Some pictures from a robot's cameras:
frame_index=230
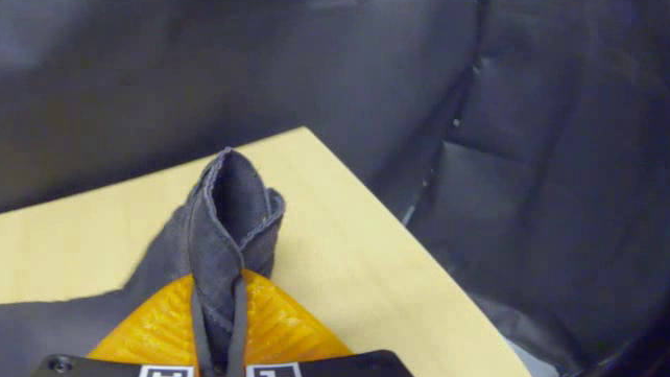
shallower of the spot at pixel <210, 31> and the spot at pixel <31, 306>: The spot at pixel <31, 306>
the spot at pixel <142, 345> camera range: 0.08 m
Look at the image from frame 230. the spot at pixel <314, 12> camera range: 0.46 m
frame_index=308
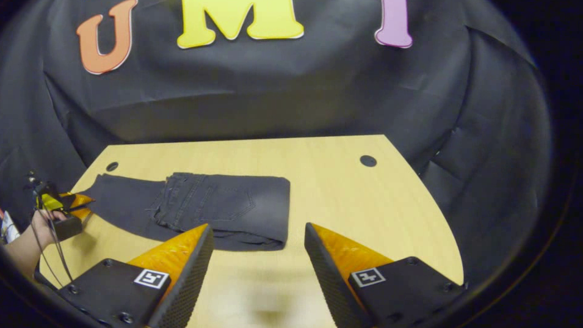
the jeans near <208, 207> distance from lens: 0.38 m
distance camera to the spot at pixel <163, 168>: 0.52 m
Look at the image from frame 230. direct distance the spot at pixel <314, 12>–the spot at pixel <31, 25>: 0.41 m
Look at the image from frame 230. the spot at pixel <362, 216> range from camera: 0.42 m
